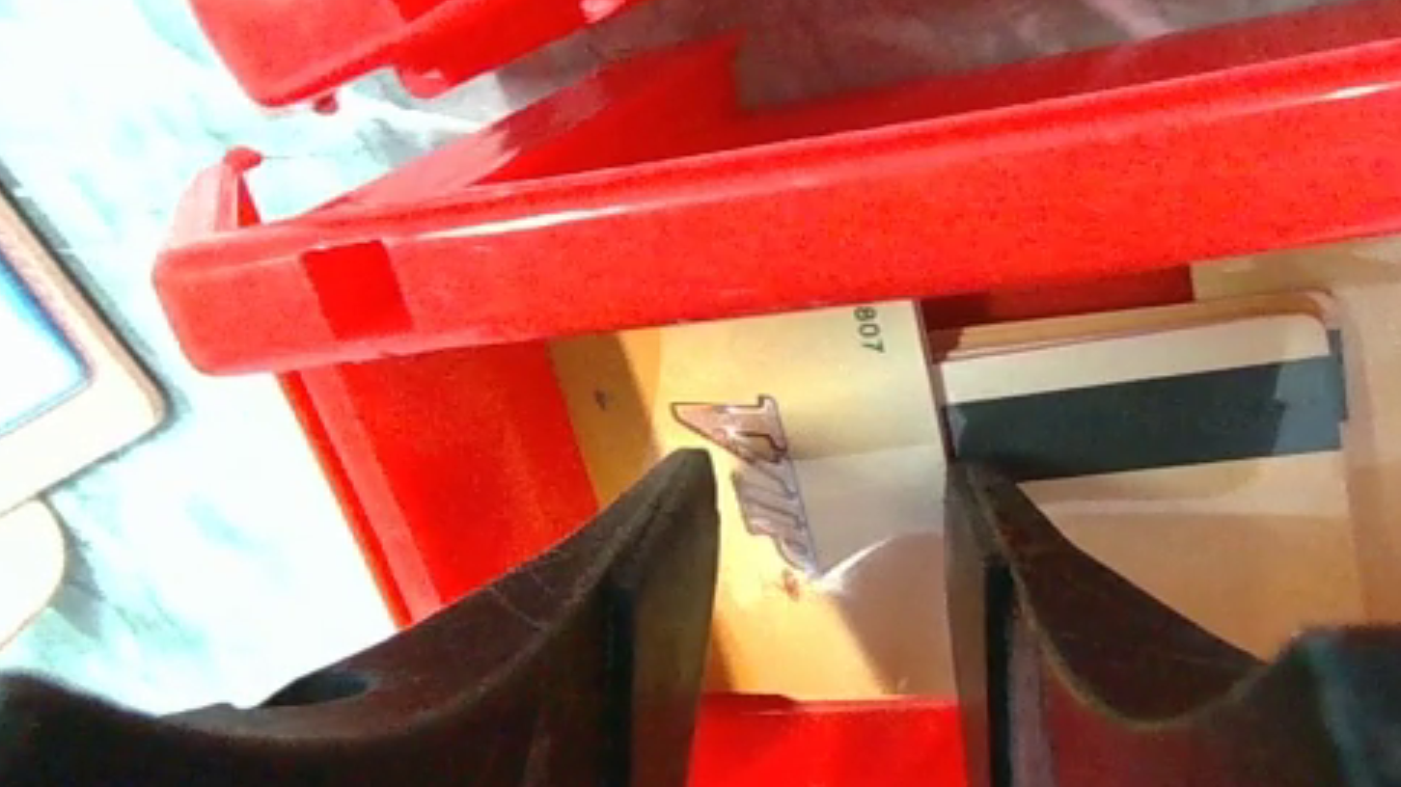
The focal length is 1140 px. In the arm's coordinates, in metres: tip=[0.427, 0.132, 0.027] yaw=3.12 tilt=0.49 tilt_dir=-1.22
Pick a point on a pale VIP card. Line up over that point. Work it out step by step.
Pale VIP card: at (809, 406)
Where the gripper would land: (849, 461)
Offset right in the picture ≈ -0.005 m
Offset up in the picture ≈ 0.008 m
Picture right, in the arm's axes = (cos(yaw), sin(yaw)) = (cos(3.12), sin(3.12)) = (-1.000, 0.022)
Picture up, in the arm's axes = (-sin(yaw), cos(yaw)) = (-0.022, -1.000)
Move = offset right × picture right + offset up × picture up = -0.005 × (-1.000, 0.022) + 0.008 × (-0.022, -1.000) = (0.005, -0.008) m
Target = tip + move = (0.427, 0.132) + (0.005, -0.008) = (0.432, 0.124) m
Length of the move = √(0.005² + (-0.008)²) = 0.009 m
Already lined up (within 0.02 m)? 0.009 < 0.02, so yes
